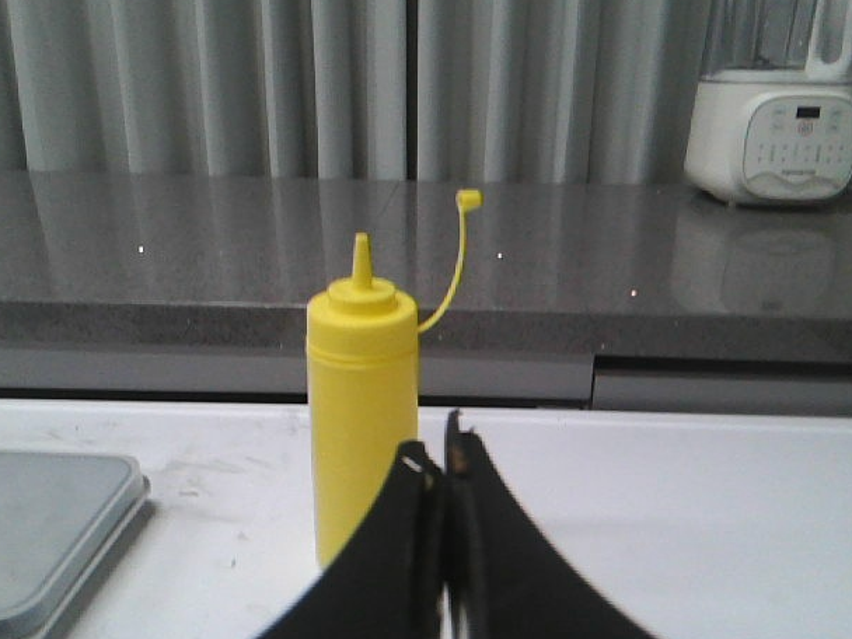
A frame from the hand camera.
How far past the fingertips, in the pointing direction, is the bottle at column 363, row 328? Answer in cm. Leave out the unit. 22.8
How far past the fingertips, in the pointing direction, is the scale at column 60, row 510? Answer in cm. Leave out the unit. 24.3
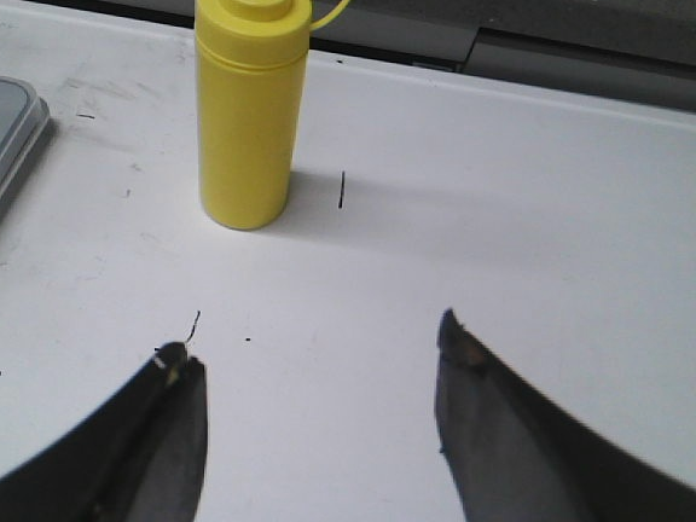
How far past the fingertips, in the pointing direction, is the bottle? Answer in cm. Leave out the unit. 21.1
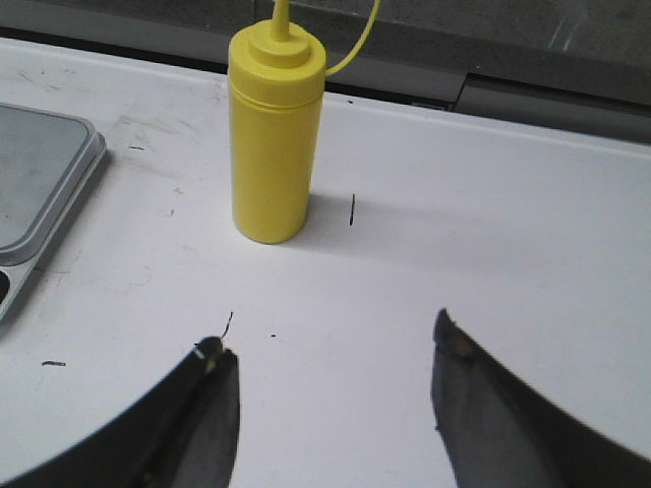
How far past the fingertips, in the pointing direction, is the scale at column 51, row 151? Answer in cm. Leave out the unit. 29.9
